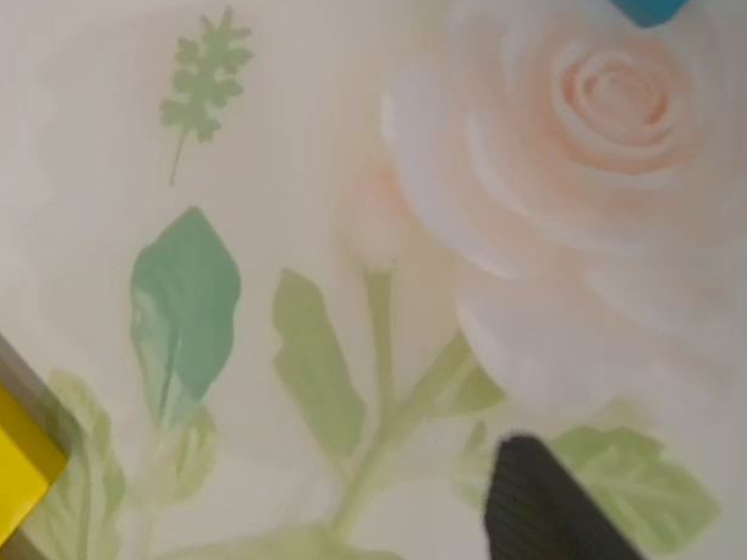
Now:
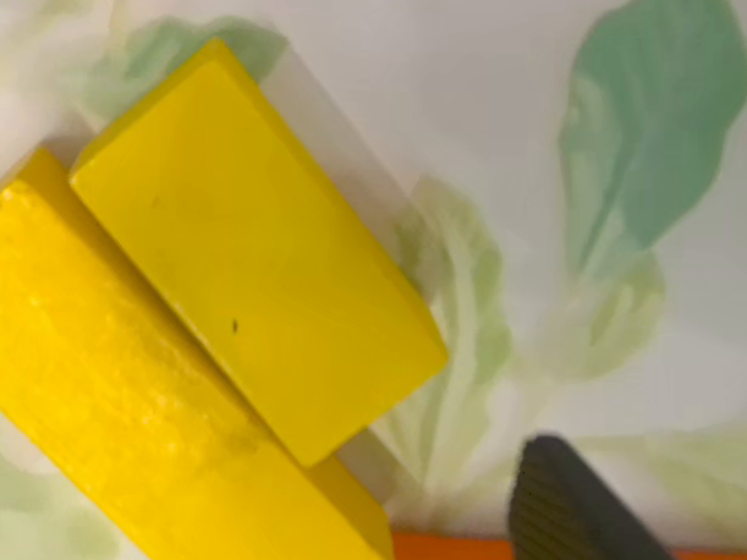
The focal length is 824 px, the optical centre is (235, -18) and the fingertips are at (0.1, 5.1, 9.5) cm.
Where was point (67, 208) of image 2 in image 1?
out of view
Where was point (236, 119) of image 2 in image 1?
out of view
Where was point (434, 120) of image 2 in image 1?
[55, 332]
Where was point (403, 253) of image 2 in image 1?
[48, 424]
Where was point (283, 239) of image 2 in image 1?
out of view
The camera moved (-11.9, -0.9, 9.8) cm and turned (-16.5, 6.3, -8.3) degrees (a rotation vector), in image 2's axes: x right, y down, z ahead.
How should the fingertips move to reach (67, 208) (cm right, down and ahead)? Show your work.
Same point in image 1: out of view, so can't triangulate
Depth by eye ~ 13.3 cm
Right of the camera ~ -2.7 cm
Down from the camera ~ 3.4 cm
From the fingertips = (right, down, depth) - fingertips = (-2.7, 3.4, 13.3) - (0.1, 5.1, 9.5) = (-2.8, -1.7, 3.8) cm
Would the fingertips close on that exact spot? no
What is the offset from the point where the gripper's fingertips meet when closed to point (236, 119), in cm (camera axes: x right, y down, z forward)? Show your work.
Same point in image 1: out of view, so can't triangulate
Depth by eye ~ 12.8 cm
Right of the camera = (x - centre x) * depth / focal length = (236 - 235) * 12.8 / 824 = 0.0 cm
Down from the camera = (y - centre y) * depth / focal length = (119 - (-18)) * 12.8 / 824 = 2.1 cm
From the fingertips = (right, down, depth) - fingertips = (0.0, 2.1, 12.8) - (0.1, 5.1, 9.5) = (-0.1, -3.0, 3.3) cm
Would the fingertips close on that exact spot? no
